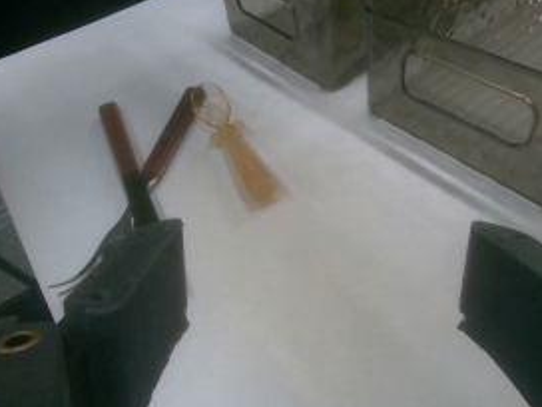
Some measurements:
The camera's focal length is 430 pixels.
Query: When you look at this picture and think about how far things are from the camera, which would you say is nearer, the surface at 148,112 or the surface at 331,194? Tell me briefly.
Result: The surface at 331,194 is closer to the camera.
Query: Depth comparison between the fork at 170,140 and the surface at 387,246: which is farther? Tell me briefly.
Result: It would be the fork at 170,140.
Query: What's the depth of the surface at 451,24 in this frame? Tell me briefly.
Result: 32.7 centimetres, roughly.
